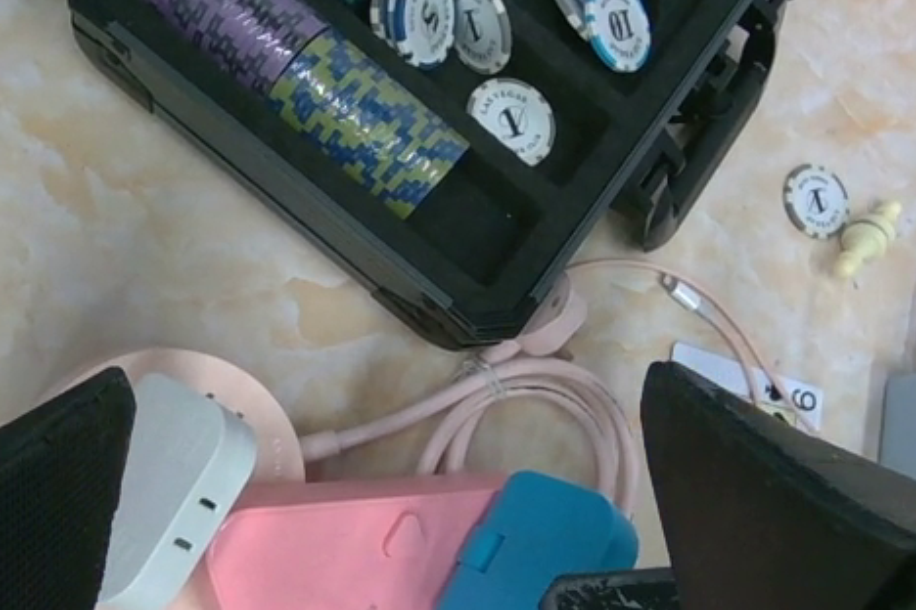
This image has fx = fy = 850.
Distance from the fingertips to the socket seen at <331, 589>: 6.1 in.
